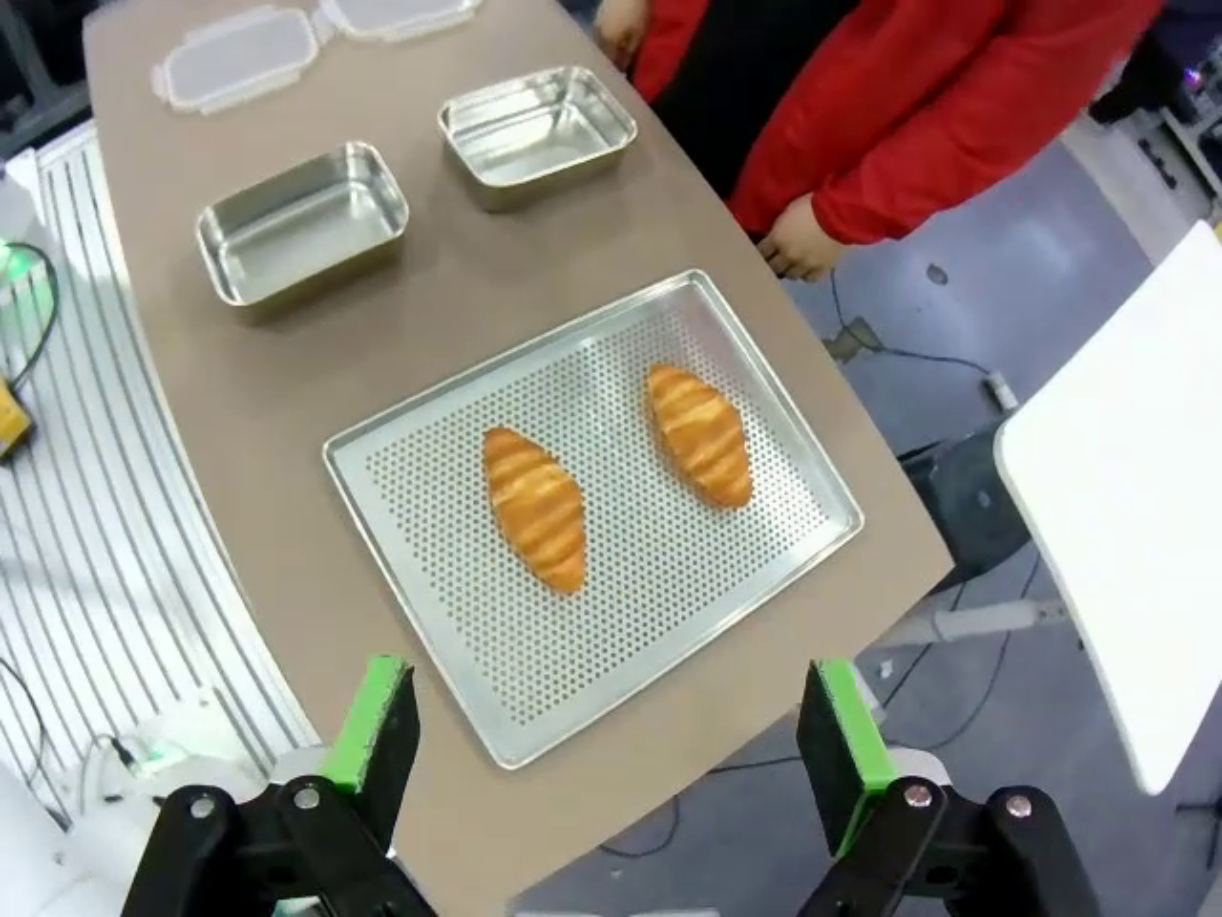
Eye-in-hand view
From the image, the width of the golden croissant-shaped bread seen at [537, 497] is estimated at 2.7 inches.
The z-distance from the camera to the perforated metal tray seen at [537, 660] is 21.5 inches.
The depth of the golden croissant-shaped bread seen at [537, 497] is 21.0 inches.
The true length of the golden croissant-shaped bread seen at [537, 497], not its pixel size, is 4.8 inches.
